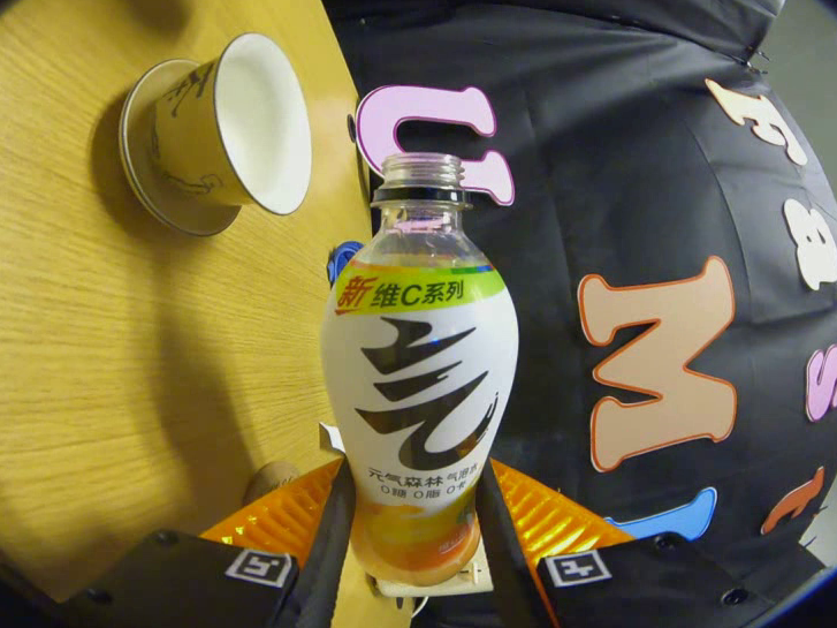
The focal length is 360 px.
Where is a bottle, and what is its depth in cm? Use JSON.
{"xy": [421, 312], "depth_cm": 8.9}
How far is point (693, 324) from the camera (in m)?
0.522
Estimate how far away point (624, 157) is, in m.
0.563
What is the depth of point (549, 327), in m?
0.606
